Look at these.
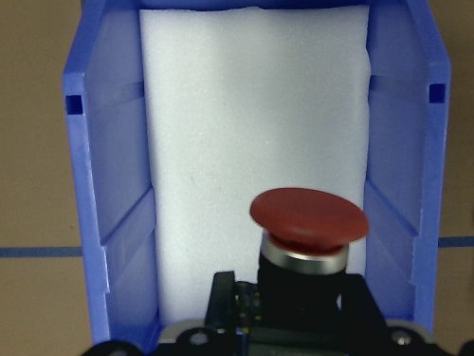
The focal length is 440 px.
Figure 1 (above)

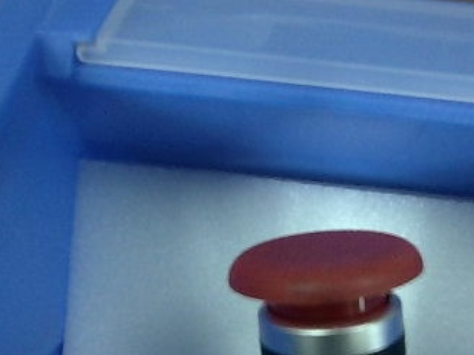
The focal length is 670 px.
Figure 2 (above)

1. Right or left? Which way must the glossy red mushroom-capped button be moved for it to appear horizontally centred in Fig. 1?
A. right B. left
B
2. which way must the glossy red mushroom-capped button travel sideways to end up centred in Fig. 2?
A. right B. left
B
